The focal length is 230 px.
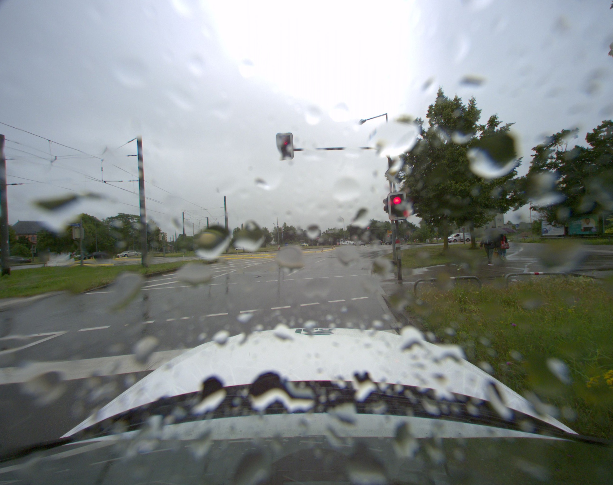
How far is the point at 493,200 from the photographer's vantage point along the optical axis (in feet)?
66.9

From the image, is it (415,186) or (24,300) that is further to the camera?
(415,186)

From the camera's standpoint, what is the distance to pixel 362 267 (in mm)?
12650

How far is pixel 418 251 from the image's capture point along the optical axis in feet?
74.9

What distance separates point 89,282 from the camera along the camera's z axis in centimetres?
877

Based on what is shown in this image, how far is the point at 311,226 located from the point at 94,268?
33.2 m

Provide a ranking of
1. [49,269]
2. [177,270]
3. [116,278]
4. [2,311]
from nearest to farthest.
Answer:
[2,311], [116,278], [177,270], [49,269]

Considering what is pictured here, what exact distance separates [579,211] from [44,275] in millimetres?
56603

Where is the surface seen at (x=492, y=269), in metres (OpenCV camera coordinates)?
(7.27, 1.12, 9.19)

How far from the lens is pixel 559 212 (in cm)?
3416

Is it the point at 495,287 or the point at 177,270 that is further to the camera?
the point at 177,270

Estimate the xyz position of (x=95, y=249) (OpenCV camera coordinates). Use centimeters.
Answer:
(-5542, 210, 5897)

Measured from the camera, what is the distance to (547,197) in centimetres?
3456

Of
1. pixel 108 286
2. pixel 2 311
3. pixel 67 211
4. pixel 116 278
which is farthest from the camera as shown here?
pixel 67 211

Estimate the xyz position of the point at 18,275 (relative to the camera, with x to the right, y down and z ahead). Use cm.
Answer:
(-1923, 221, 1511)

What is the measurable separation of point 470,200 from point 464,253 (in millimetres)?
6201

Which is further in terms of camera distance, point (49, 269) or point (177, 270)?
point (49, 269)

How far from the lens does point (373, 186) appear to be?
28.9ft

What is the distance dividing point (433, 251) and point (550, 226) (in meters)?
30.7

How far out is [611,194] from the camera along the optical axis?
30105mm

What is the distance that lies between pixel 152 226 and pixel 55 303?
7997 cm

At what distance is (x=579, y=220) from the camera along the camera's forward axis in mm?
32997

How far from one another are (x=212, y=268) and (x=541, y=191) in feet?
163
